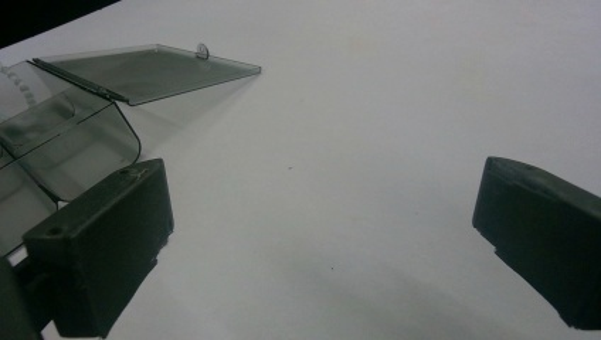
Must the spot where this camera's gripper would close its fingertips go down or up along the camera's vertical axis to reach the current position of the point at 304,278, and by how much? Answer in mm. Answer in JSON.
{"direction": "down", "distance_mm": 41}

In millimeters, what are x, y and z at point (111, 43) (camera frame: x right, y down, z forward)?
(-262, -176, 424)

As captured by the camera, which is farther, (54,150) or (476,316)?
(54,150)

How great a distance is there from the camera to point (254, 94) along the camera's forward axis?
0.843 feet

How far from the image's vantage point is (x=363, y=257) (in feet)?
0.449

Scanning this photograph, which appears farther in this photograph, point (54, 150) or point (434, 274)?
point (54, 150)

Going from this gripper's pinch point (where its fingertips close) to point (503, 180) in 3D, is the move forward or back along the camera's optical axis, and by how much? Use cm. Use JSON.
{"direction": "back", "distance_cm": 3.7}

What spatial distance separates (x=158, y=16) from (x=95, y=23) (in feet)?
0.418

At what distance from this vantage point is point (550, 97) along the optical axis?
0.191 meters

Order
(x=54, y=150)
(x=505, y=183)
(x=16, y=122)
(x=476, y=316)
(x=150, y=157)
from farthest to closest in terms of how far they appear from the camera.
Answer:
(x=16, y=122), (x=54, y=150), (x=150, y=157), (x=476, y=316), (x=505, y=183)

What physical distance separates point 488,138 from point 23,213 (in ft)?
0.945

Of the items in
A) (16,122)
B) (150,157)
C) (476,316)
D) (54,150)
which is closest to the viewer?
(476,316)

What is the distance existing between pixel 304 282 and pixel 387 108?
133 millimetres

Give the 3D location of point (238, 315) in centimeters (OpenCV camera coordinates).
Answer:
(-2.5, 6.0, 12.7)

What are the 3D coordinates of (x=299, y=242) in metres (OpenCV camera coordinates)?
(0.000, 0.035, 0.148)

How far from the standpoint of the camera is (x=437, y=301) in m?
0.119

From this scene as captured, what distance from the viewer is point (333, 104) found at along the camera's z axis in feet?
0.741

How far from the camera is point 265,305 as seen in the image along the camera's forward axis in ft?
0.420

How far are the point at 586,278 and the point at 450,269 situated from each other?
0.069 metres

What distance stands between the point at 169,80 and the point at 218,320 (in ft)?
0.787

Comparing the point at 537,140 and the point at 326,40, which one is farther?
the point at 326,40

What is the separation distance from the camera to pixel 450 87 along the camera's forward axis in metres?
0.217

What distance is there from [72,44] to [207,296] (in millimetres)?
495

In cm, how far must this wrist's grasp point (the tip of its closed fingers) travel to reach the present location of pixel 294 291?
5.0

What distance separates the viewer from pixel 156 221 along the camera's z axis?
8.0 centimetres

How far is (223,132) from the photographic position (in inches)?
8.83

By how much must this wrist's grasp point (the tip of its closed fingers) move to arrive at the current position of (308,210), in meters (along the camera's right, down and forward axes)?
(-0.004, 0.015, 0.049)
